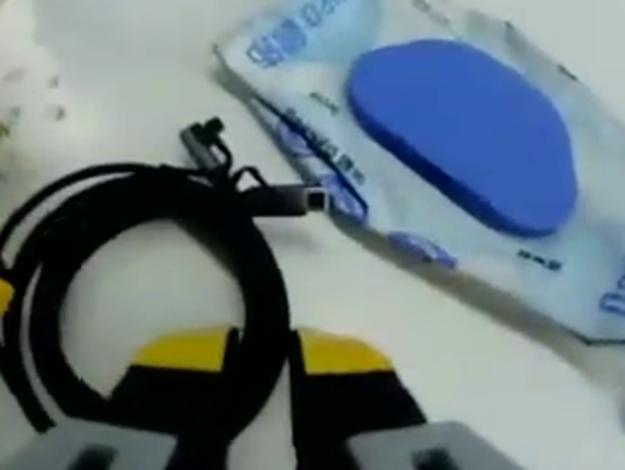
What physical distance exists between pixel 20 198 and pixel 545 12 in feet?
1.033

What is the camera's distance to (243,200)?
133 millimetres

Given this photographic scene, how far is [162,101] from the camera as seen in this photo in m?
0.171

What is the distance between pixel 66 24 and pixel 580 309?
30.1 centimetres

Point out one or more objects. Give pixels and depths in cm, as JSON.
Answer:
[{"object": "blue pouch", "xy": [466, 153], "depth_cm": 15.0}]

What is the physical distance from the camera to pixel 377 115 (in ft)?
0.513

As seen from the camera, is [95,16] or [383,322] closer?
[383,322]

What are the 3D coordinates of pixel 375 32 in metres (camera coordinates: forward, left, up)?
(0.178, -0.032, 0.094)

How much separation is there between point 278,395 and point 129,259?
7.2 centimetres

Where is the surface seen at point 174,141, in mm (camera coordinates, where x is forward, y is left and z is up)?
(163, 58, 38)

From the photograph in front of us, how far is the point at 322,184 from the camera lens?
0.489 ft

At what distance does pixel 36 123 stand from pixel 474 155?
0.173m

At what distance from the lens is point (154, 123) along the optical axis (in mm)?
166

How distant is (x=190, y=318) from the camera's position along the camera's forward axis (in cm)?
13.5

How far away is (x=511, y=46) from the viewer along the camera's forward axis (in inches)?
6.81

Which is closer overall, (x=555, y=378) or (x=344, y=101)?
(x=555, y=378)

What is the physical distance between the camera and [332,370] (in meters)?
0.093

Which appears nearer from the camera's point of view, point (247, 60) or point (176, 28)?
point (247, 60)
